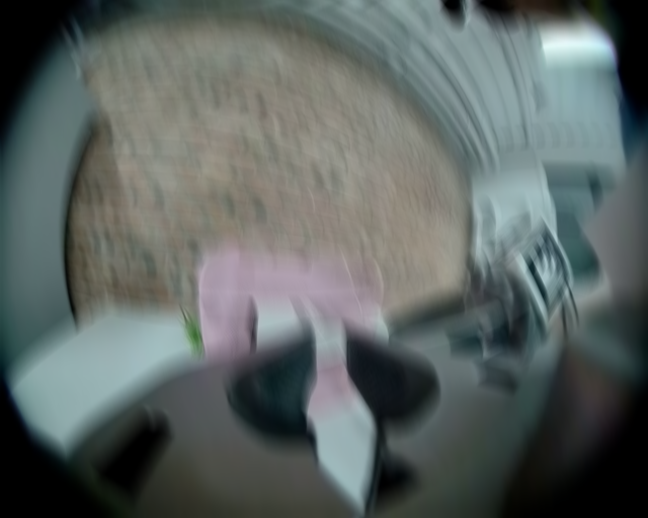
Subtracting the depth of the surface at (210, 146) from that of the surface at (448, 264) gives 93 centimetres.
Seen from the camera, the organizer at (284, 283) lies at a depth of 23 centimetres.
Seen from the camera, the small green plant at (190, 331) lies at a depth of 24 centimetres.
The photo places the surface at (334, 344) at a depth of 21 centimetres.
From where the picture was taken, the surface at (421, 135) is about 88 centimetres away.
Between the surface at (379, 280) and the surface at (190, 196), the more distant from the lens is the surface at (190, 196).
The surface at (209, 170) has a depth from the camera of 38 centimetres.
